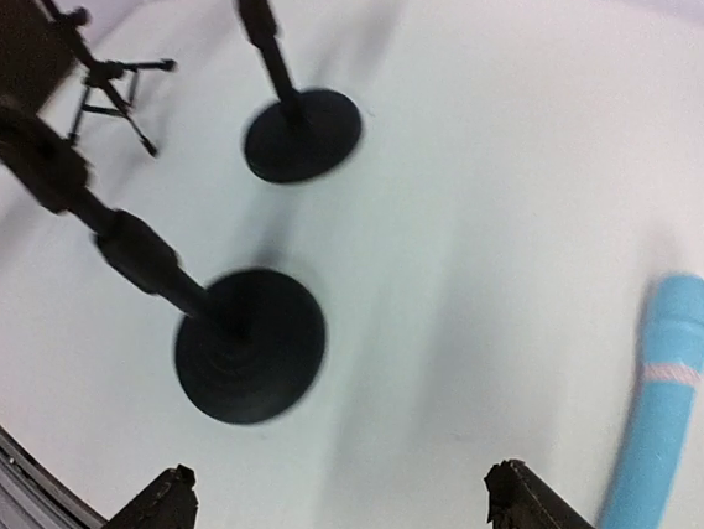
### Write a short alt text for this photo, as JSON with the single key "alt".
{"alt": "Black stands and a light blue stick-shaped object on a white surface, seen from a robot gripper"}

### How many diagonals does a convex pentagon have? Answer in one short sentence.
A convex pentagon has five diagonals.

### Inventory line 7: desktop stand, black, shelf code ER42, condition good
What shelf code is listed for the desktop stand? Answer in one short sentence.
The shelf code is ER42.

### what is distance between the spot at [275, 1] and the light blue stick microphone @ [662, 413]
0.643 m.

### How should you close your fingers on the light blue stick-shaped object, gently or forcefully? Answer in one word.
Gently

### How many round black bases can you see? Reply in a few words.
Two round bases.

